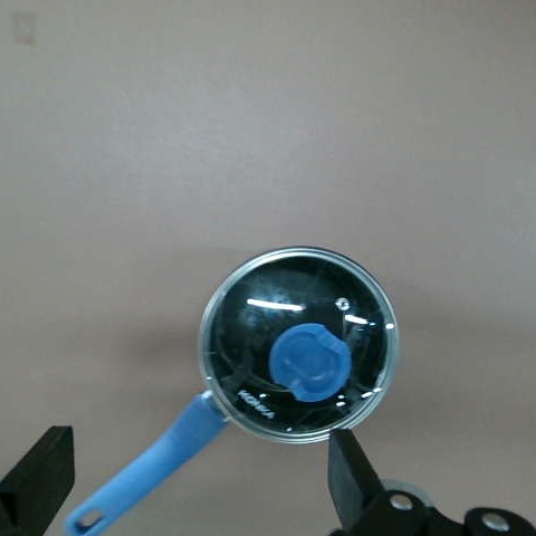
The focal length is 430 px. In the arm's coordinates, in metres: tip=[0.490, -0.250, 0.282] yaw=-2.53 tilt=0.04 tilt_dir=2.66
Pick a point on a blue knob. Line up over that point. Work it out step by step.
Blue knob: at (309, 360)
Spot straight below the gripper: (213, 315)
Offset right in the image ≈ 0.073 m
Offset up in the image ≈ -0.027 m
Image right, in the arm's axes = (cos(yaw), sin(yaw)) = (cos(-2.53), sin(-2.53)) = (-0.819, -0.574)
Image up, in the arm's axes = (-sin(yaw), cos(yaw)) = (0.574, -0.819)
Move = offset right × image right + offset up × image up = 0.073 × (-0.819, -0.574) + (-0.027) × (0.574, -0.819) = (-0.075, -0.020) m
Target = tip + move = (0.490, -0.250) + (-0.075, -0.020) = (0.415, -0.270) m
Length of the move = √((-0.075)² + (-0.020)²) = 0.078 m
Already lined up (within 0.02 m)? 0.078 ≥ 0.02, so no
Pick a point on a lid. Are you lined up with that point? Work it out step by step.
Lid: at (299, 332)
Spot straight below the gripper: (213, 315)
Offset right in the image ≈ 0.065 m
Offset up in the image ≈ -0.004 m
Image right, in the arm's axes = (cos(yaw), sin(yaw)) = (cos(-2.53), sin(-2.53)) = (-0.819, -0.574)
Image up, in the arm's axes = (-sin(yaw), cos(yaw)) = (0.574, -0.819)
Move = offset right × image right + offset up × image up = 0.065 × (-0.819, -0.574) + (-0.004) × (0.574, -0.819) = (-0.056, -0.034) m
Target = tip + move = (0.490, -0.250) + (-0.056, -0.034) = (0.434, -0.284) m
Length of the move = √((-0.056)² + (-0.034)²) = 0.066 m
Lined up (within 0.02 m)? 0.066 ≥ 0.02, so no
